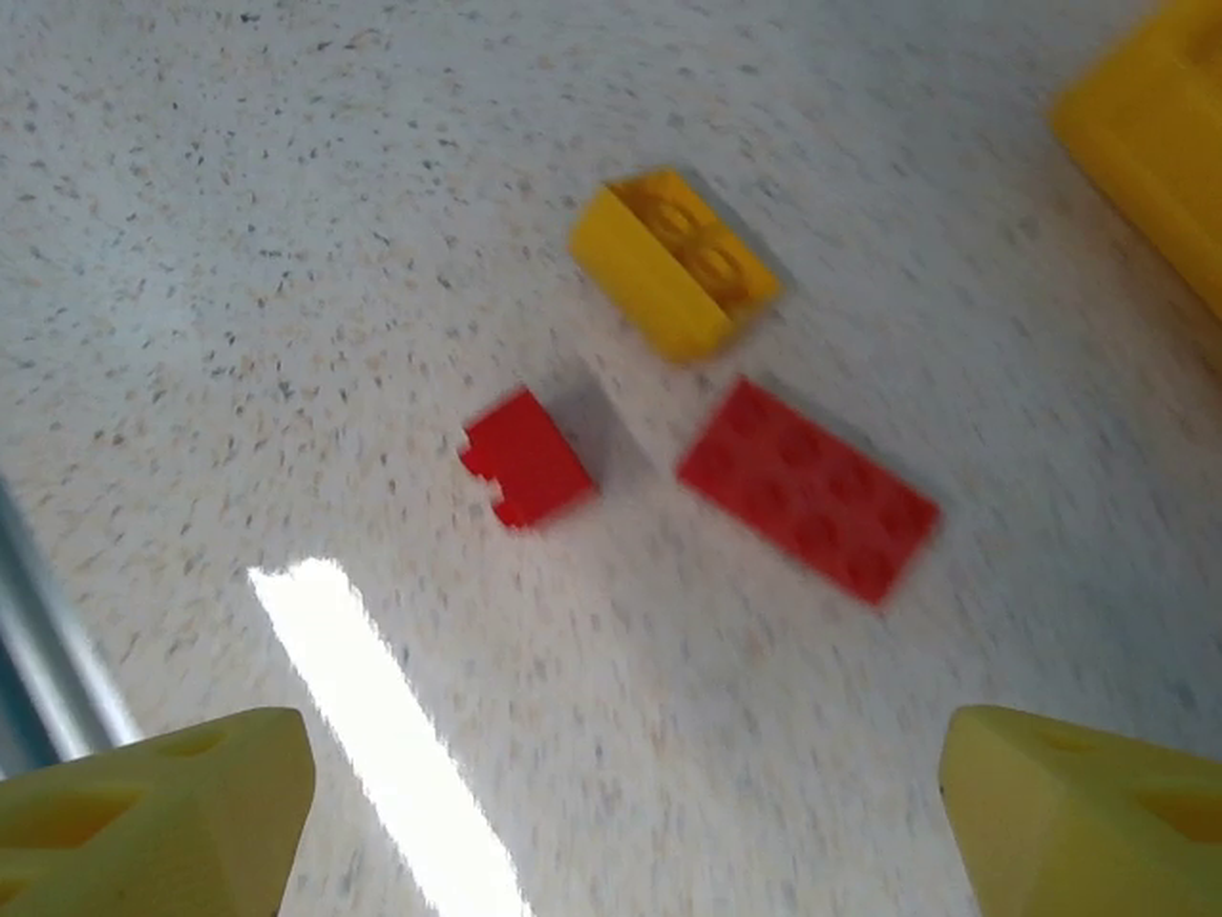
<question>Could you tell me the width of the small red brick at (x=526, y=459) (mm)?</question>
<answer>About 21mm across.</answer>
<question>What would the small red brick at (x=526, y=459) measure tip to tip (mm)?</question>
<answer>close to 31mm</answer>
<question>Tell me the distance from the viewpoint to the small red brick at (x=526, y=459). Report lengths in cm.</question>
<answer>18.5cm from the camera.</answer>
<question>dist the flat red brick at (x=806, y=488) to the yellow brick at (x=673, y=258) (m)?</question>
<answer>Somewhere around 0.067m.</answer>
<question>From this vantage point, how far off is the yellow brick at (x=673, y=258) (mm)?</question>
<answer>Maybe 180mm.</answer>
